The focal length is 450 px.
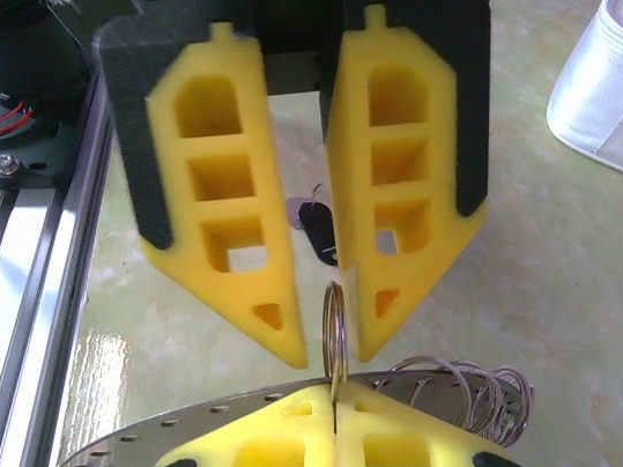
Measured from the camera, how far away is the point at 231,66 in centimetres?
7.6

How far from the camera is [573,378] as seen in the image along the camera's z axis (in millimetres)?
241

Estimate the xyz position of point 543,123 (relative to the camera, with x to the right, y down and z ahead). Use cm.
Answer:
(19.7, -9.4, 37.3)

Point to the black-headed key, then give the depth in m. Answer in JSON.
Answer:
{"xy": [318, 230], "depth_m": 0.286}

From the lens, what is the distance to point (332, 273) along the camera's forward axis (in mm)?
271

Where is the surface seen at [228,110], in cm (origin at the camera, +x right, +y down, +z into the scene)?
(-1.5, -2.3, 8.3)

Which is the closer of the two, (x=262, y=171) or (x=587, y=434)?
(x=262, y=171)

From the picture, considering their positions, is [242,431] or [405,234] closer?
[242,431]

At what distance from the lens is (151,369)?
0.230 meters

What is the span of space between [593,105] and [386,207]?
0.325m

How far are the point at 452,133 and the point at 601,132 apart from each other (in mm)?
323

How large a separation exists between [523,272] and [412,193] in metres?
0.232

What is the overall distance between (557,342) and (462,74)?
0.227 metres

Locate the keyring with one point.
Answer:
[334,311]

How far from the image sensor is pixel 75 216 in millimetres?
284

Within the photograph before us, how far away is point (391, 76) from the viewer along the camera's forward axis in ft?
0.265

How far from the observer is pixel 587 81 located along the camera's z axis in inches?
12.71

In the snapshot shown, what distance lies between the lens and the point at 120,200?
0.962 feet

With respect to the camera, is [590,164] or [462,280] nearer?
[462,280]
